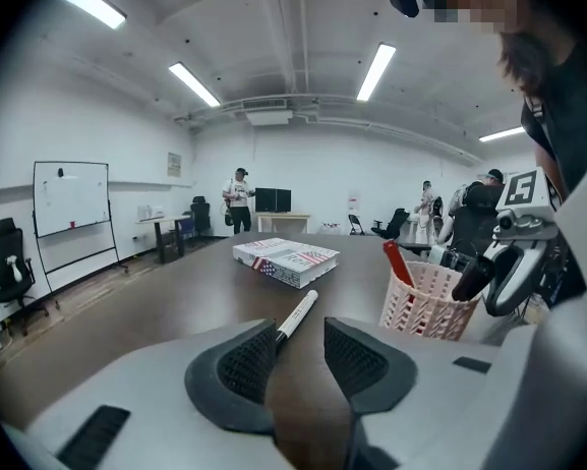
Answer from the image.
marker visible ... Yep
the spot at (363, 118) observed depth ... 2.88 m
